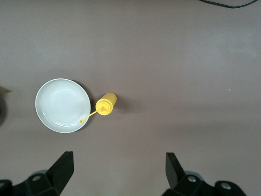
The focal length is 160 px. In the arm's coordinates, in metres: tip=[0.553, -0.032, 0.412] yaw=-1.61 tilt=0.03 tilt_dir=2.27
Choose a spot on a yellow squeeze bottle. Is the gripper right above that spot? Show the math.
Yellow squeeze bottle: pixel (107, 104)
Going straight down, the gripper lands at: (130, 99)
Error right in the image ~ -0.059 m
Error up in the image ~ 0.008 m, ignoring height (the point only appears below the landing spot because of the viewpoint)
Image right, in the arm's axes = (cos(yaw), sin(yaw)) = (cos(-1.61), sin(-1.61)) = (-0.039, -0.999)
Image up, in the arm's axes = (-sin(yaw), cos(yaw)) = (0.999, -0.039)
Move = error right * image right + error up * image up = -0.059 * (-0.039, -0.999) + 0.008 * (0.999, -0.039) = (0.010, 0.059) m
Target = tip + move = (0.553, -0.032) + (0.010, 0.059) = (0.563, 0.027) m
Length of the move = sqrt(0.010**2 + 0.059**2) = 0.060 m
Lined up (within 0.02 m)? 0.060 >= 0.02, so no
